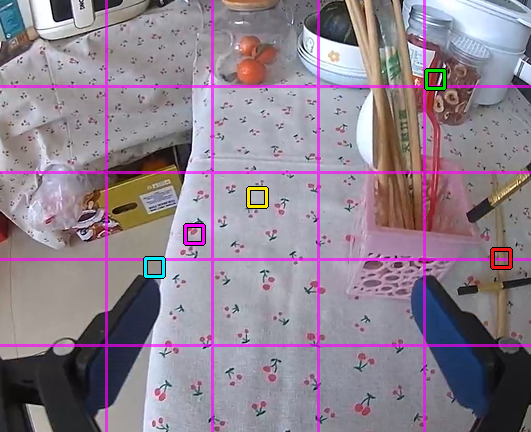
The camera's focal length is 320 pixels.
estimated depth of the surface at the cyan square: 617 millimeters
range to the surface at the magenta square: 292 millimeters
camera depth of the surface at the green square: 349 millimeters
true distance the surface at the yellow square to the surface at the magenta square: 72 millimeters
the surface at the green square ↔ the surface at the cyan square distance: 595 millimeters
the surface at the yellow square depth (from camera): 313 millimeters
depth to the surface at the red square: 254 millimeters
